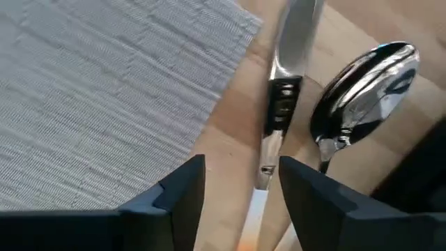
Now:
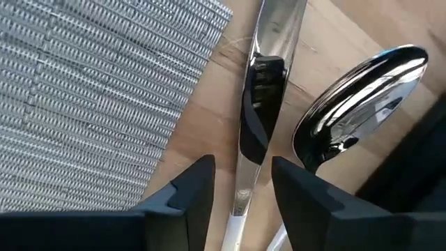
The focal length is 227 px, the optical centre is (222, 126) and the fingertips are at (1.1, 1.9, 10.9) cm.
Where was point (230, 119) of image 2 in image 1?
[258, 104]
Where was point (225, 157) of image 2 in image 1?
[252, 135]
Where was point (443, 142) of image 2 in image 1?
out of view
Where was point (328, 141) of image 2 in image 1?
[340, 125]
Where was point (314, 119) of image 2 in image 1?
[325, 105]
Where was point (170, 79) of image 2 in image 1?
[214, 67]
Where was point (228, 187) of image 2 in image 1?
[254, 162]
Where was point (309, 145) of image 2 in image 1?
[323, 128]
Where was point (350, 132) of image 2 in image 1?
[359, 119]
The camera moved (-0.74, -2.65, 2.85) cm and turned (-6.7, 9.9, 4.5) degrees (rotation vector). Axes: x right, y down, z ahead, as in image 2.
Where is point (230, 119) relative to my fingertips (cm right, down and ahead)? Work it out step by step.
Same point in image 1: (258, 104)
Lens distortion: small
Without the rotation = (258, 104) rotated by (6.7, -9.9, -4.5) degrees = (216, 76)
Shift in y = 76 - 119 = -43 px
Pixels from centre = 76 - 126 = -50 px
Depth = (focal length × move down - pixels from centre × move ahead) / shift = (227 × (-2.65) - (-50) × 2.85) / (-43) = (-601.55 - (-142.5)) / (-43) = -459.05 / (-43) = 10.7 cm
Right of the camera = (x - centre x) × depth / focal length = (230 - 222) × 10.7 / 227 = 0.4 cm
Down from the camera = (y - centre y) × depth / focal length = (119 - 126) × 10.7 / 227 = -0.3 cm
Offset = (right, down, depth) - fingertips = (0.4, -0.3, 10.7) - (1.1, 1.9, 10.9) = (-0.7, -2.2, -0.2) cm
Is that point where the fingertips would close? no
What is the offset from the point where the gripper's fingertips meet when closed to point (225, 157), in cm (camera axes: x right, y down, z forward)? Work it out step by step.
Same point in image 1: (252, 135)
Lens distortion: small
Without the rotation = (252, 135) rotated by (6.7, -9.9, -4.5) degrees = (212, 108)
Shift in y = 108 - 157 = -49 px
Pixels from centre = 108 - 126 = -18 px
Depth = (focal length × move down - pixels from centre × move ahead) / shift = (227 × (-2.65) - (-18) × 2.85) / (-49) = (-601.55 - (-51.3)) / (-49) = -550.25 / (-49) = 11.2 cm
Right of the camera = (x - centre x) × depth / focal length = (225 - 222) × 11.2 / 227 = 0.1 cm
Down from the camera = (y - centre y) × depth / focal length = (157 - 126) × 11.2 / 227 = 1.5 cm
Offset = (right, down, depth) - fingertips = (0.1, 1.5, 11.2) - (1.1, 1.9, 10.9) = (-1.0, -0.4, 0.3) cm
Is that point where the fingertips would close? yes
